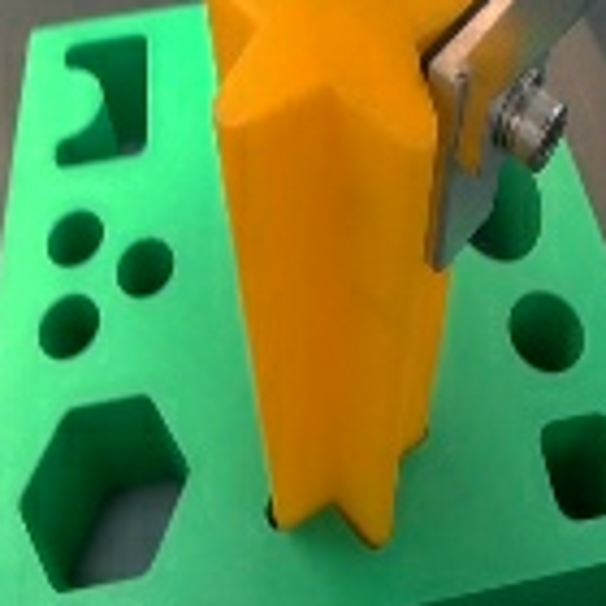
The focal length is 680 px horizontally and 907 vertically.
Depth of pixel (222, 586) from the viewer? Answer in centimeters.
20.3 centimeters
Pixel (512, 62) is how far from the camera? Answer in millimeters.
107 millimeters
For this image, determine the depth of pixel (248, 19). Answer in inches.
4.8 inches
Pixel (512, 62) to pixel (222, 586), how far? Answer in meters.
0.145 meters
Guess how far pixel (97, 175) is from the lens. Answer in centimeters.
28.0 centimeters
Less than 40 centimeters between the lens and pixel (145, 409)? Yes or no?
yes
